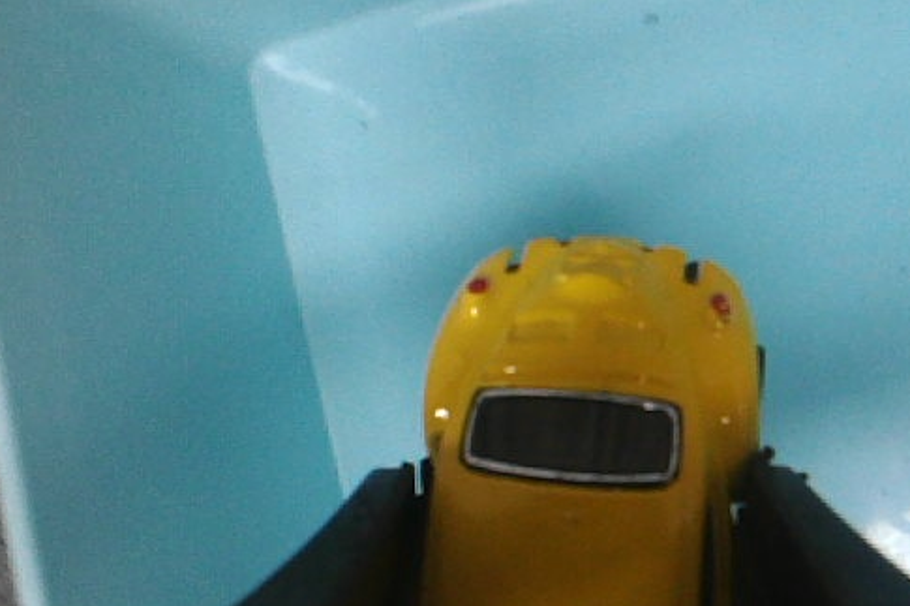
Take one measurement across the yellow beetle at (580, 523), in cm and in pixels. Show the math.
Physical size ≈ 3.8 cm
Opposite edges: (430, 521), (730, 526)
Size in the image = sqrt((730 - 430)^2 + (526 - 521)^2) = 300 px
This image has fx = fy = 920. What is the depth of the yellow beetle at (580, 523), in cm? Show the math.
Depth = focal length * physical size / size in the image = 920 * 3.8 / 300 = 11.7 cm
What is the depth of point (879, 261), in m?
0.229
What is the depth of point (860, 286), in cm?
23.0
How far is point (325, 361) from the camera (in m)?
0.256
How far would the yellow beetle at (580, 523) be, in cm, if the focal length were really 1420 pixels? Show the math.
Depth = focal length * physical size / size in the image = 1420 * 3.8 / 300 = 18.0 cm
